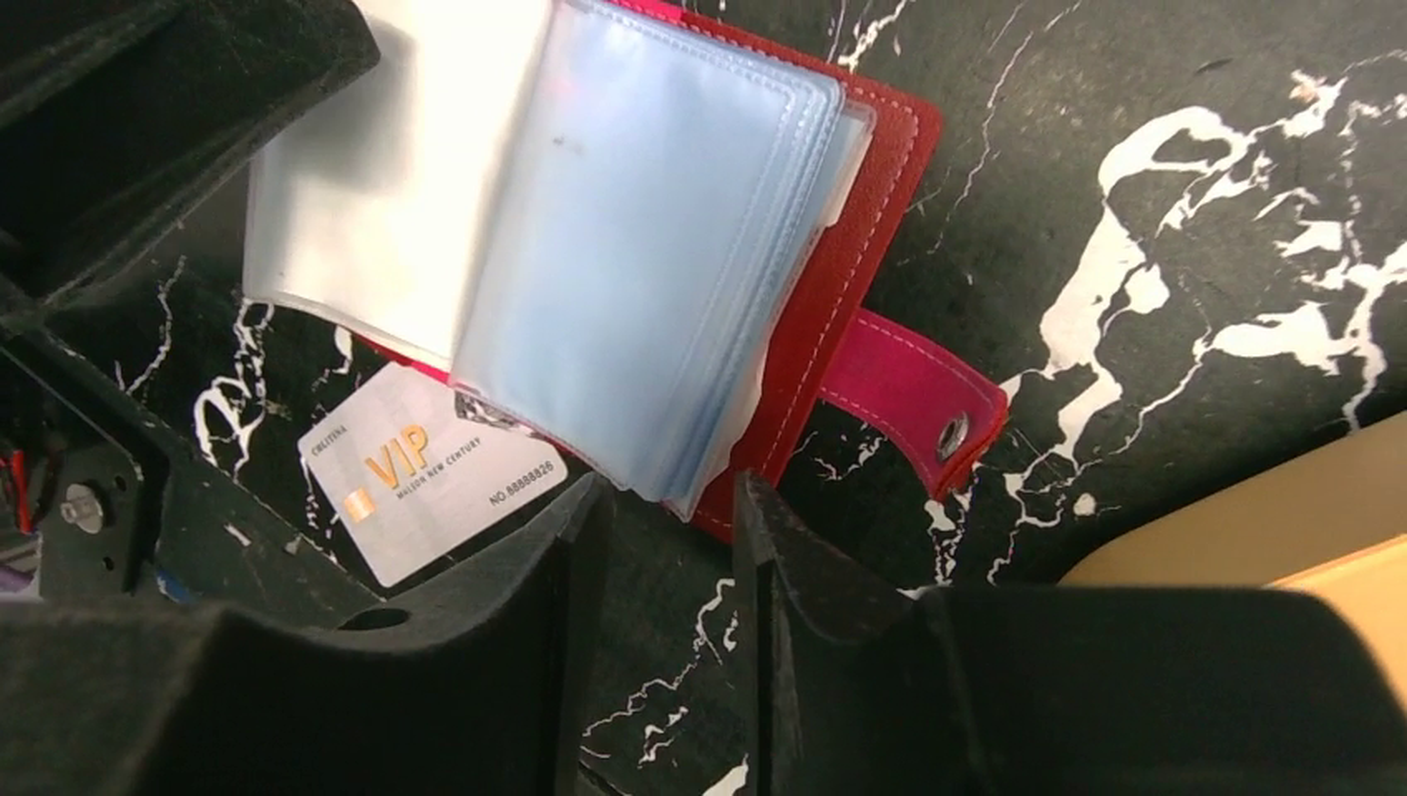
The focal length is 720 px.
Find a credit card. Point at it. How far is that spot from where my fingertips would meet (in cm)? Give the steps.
Where the fingertips would meet: at (666, 490), depth ≈ 14.9 cm
Credit card: at (430, 471), depth ≈ 20.6 cm
Ahead = object depth − fingertip depth = 20.6 − 14.9 = 5.7 cm
Right of the fingertips ≈ -7.1 cm
Down from the fingertips ≈ 0.1 cm
Total distance = √(ahead² + right² + down²) = √(5.7² + (-7.1)² + 0.1²) = 9.1 cm
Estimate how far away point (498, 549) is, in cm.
10.0
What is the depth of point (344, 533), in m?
0.226
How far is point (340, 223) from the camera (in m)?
0.181
